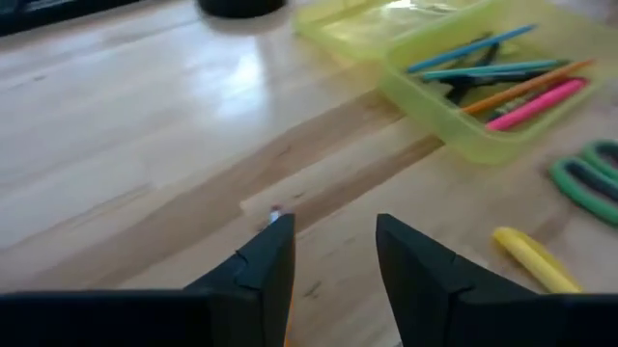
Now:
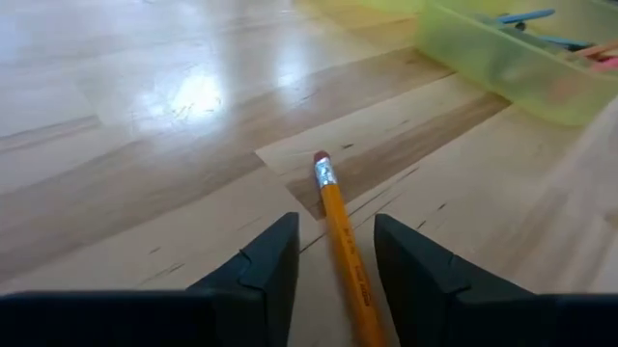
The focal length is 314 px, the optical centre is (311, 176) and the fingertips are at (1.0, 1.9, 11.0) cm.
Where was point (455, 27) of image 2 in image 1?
[401, 85]
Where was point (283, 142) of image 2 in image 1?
[258, 194]
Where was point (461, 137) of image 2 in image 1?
[386, 182]
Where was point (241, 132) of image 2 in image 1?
[234, 188]
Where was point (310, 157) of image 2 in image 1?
[269, 208]
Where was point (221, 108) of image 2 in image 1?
[225, 169]
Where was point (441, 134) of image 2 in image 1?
[370, 180]
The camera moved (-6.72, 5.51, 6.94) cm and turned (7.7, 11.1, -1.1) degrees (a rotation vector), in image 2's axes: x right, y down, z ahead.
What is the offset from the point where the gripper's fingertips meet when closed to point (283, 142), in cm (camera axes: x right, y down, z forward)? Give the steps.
Match in image 1: (258, 194)
Lens distortion: small
Corrected for the turn = (258, 194) rotated by (-7.7, -11.1, 1.1) degrees = (190, 238)
Shift in y = 238 − 142 = 96 px
Pixels from centre = 238 − 176 = 62 px
Depth = (focal length × move down − pixels from centre × move ahead) ÷ shift = (314 × 5.51 − 62 × 6.94) ÷ 96 = (1730.14 − 430.28) ÷ 96 = 1299.86 ÷ 96 = 13.5 cm
Right of the camera = (x − centre x) × depth ÷ focal length = (283 − 311) × 13.5 ÷ 314 = -1.2 cm
Down from the camera = (y − centre y) × depth ÷ focal length = (142 − 176) × 13.5 ÷ 314 = -1.5 cm
Offset = (right, down, depth) − fingertips = (-1.2, -1.5, 13.5) − (1.0, 1.9, 11.0) = (-2.2, -3.4, 2.5) cm
Between the fingers? no
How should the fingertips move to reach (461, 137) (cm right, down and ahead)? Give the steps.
Match in image 1: (386, 182)
Lens distortion: small
Corrected for the turn = (386, 182) rotated by (-7.7, -11.1, 1.1) degrees = (324, 225)
Shift in x = 324 − 461 = -137 px
Pixels from centre = 324 − 311 = 13 px
Depth = (focal length × move right − pixels from centre × move ahead) ÷ shift = (314 × (-6.72) − 13 × 6.94) ÷ (-137) = (-2110.08 − 90.22) ÷ (-137) = -2200.3 ÷ (-137) = 16.1 cm
Right of the camera = (x − centre x) × depth ÷ focal length = (461 − 311) × 16.1 ÷ 314 = 7.7 cm
Down from the camera = (y − centre y) × depth ÷ focal length = (137 − 176) × 16.1 ÷ 314 = -2.0 cm
Offset = (right, down, depth) − fingertips = (7.7, -2.0, 16.1) − (1.0, 1.9, 11.0) = (6.7, -3.9, 5.1) cm
Between the fingers? no
